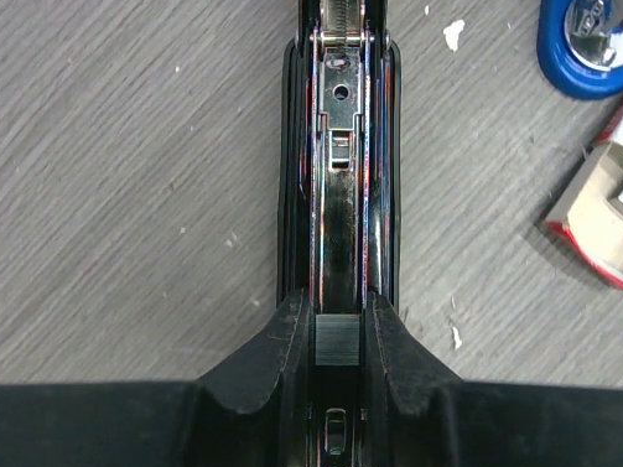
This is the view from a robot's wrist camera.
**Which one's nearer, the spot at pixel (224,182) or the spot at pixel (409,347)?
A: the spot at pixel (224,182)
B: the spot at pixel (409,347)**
B

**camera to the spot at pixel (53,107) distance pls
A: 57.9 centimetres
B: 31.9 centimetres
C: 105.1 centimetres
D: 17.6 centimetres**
D

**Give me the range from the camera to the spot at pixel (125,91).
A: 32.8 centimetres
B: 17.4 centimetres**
B

